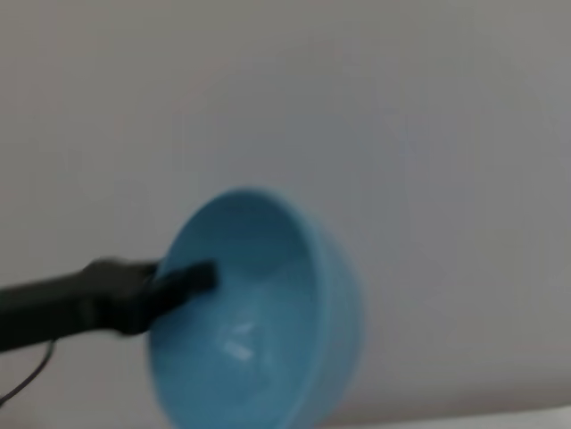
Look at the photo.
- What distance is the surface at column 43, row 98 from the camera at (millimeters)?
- 563 mm
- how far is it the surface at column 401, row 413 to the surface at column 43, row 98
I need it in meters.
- 0.483 m
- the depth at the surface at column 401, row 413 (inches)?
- 21.1 in
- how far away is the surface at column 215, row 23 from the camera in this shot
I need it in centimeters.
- 47.5 cm
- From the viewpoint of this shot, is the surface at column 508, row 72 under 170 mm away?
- no
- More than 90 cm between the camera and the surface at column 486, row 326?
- no
